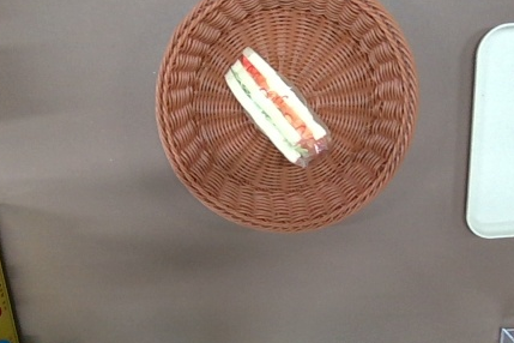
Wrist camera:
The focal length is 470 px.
For the sandwich, the width is 0.052 m.
The camera sees the round reddish-brown wicker basket at a depth of 0.582 m.
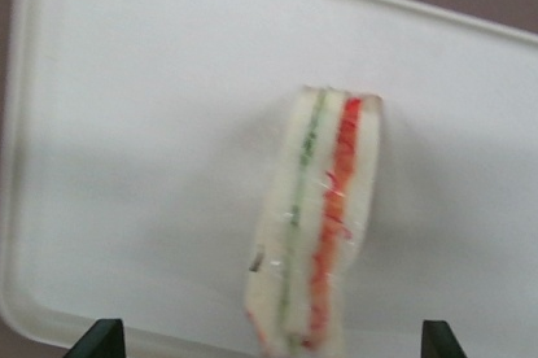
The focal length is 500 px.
The camera sees the sandwich at a depth of 0.258 m.
